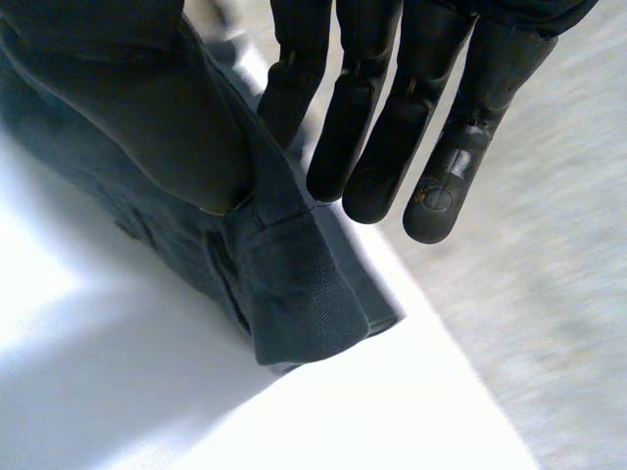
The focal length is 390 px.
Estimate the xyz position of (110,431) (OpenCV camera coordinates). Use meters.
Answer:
(-0.091, 0.091, 0.174)

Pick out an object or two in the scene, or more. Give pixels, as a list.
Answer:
- garment (293, 294)

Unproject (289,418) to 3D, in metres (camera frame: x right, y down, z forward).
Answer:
(-0.014, 0.124, 0.254)

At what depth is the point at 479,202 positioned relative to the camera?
57.0cm

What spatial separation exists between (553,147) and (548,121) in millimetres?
35

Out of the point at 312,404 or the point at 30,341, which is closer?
the point at 30,341

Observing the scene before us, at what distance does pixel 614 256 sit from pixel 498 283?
144 millimetres

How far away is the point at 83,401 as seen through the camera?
0.568ft

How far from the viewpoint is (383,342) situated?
41.8 centimetres

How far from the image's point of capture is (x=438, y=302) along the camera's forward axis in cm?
60.7

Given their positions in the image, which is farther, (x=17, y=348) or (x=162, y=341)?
(x=162, y=341)

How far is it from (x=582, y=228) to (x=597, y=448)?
29.7 cm

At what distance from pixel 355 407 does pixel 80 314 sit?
218 mm

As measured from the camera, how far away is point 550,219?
0.527 metres

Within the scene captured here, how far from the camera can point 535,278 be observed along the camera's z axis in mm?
539

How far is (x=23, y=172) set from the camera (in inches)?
8.39

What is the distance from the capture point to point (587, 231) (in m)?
0.506
